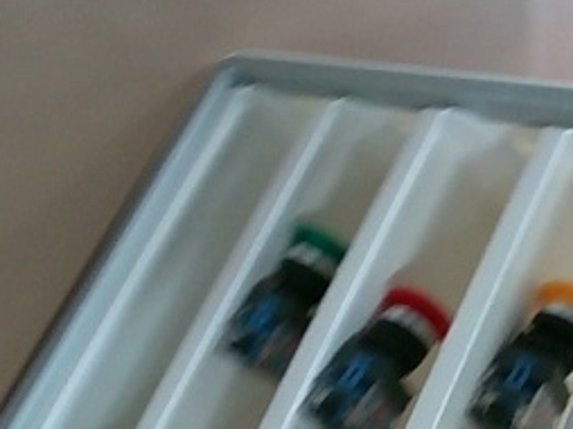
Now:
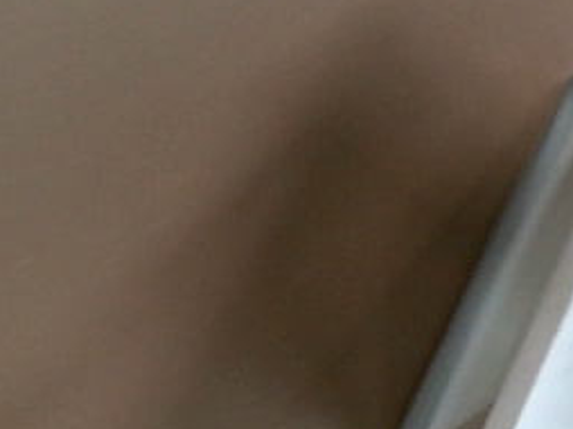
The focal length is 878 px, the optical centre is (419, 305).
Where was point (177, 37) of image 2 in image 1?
out of view
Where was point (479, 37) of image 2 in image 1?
out of view
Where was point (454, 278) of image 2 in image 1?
[64, 276]
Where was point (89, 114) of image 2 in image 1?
out of view
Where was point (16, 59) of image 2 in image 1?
out of view
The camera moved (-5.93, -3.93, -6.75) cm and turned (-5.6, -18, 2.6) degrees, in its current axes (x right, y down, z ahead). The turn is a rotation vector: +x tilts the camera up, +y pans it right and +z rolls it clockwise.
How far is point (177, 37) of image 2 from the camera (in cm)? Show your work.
In image 1: out of view, so can't triangulate
Depth ≈ 38.9 cm
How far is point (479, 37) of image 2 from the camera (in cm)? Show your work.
In image 1: out of view, so can't triangulate
Depth ≈ 50.6 cm
